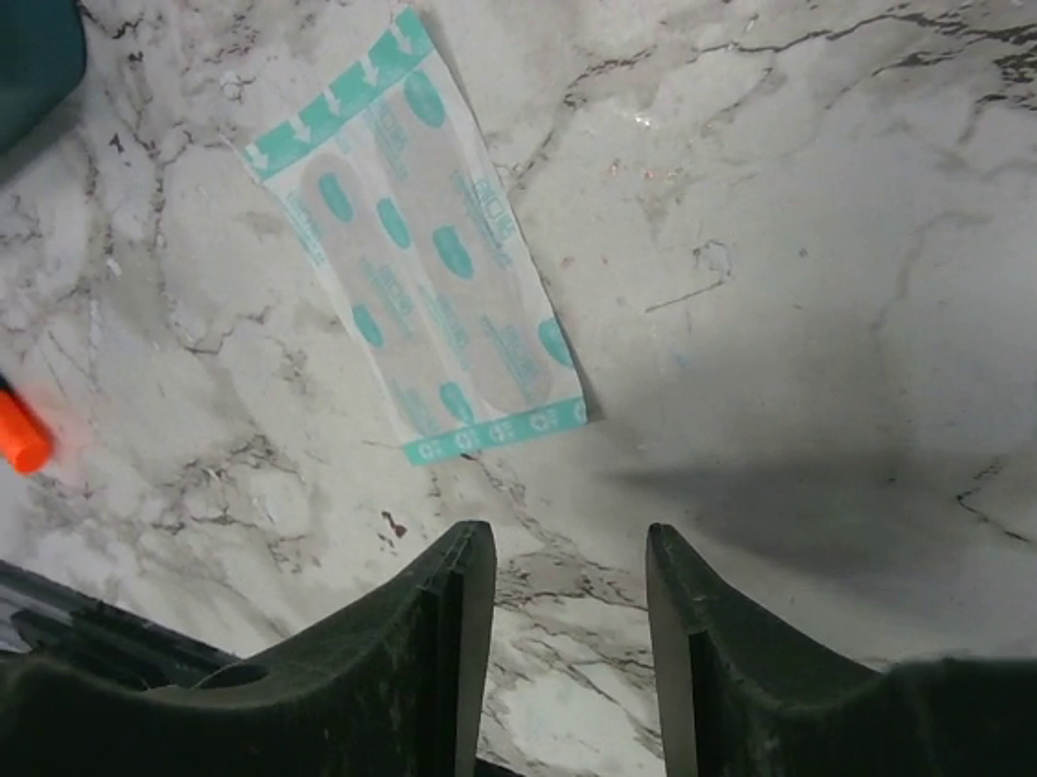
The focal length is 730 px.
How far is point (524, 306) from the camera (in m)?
0.156
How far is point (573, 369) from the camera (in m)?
0.156
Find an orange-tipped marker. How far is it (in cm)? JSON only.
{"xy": [26, 442], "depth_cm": 32.6}
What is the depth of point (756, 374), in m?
0.134
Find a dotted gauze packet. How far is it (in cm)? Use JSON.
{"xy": [382, 175], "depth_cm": 16.1}
